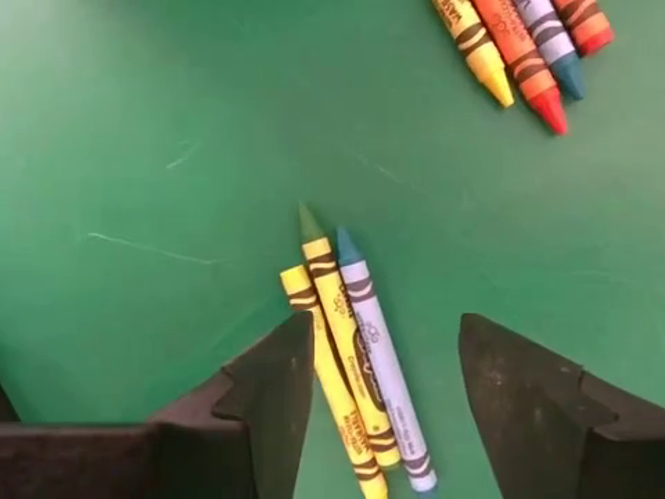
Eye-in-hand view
Query: Where along the depth axis is pixel (193,32), counting from the camera? No need to be exact. Reply in plain English.
Result: The distance between the camera and pixel (193,32) comes out to 15 centimeters.
Query: Estimate how far pixel (194,228) lies from pixel (35,32) in the physical scene. No need to be exact. Reply in plain English.
Result: The segment joining pixel (35,32) and pixel (194,228) has a length of 9 centimeters.
Query: Give the depth of pixel (194,228) relative to the camera. No need to be exact. Reply in plain English.
Result: The z-distance from the camera to pixel (194,228) is 16 centimeters.
Query: depth check: pixel (614,162) vs pixel (567,368), which is farther
Reply in plain English.
Result: Of pixel (614,162) and pixel (567,368), the one with the larger depth is pixel (614,162).
